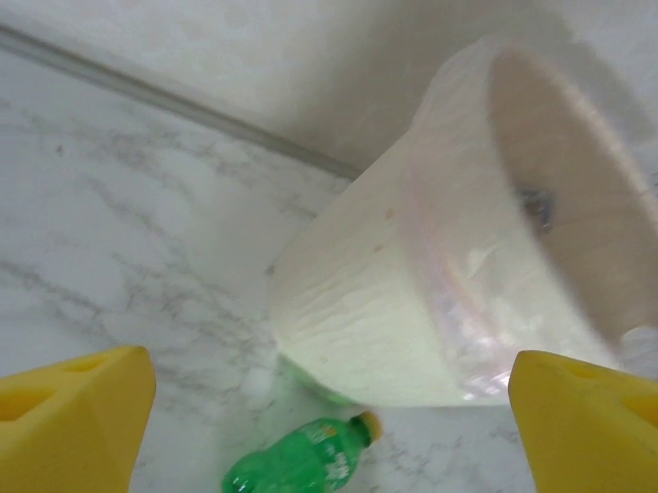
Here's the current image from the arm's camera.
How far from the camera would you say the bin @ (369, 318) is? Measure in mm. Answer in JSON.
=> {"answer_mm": 294}
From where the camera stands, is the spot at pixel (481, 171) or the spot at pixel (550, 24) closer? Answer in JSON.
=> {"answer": "spot at pixel (481, 171)"}
